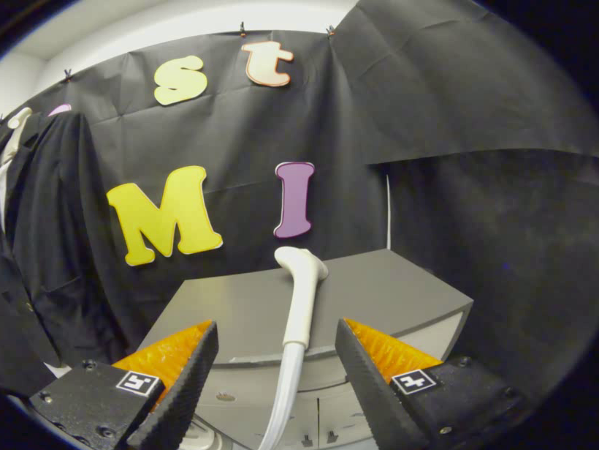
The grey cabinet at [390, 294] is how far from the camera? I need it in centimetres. Close to 35 centimetres.
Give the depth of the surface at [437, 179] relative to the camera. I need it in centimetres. I'd estimate 53 centimetres.
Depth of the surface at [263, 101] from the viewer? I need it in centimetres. Close to 67 centimetres.
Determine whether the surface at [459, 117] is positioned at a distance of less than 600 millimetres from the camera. Yes.
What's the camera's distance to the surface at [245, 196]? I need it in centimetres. It's about 74 centimetres away.
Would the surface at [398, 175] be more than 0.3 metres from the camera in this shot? Yes.
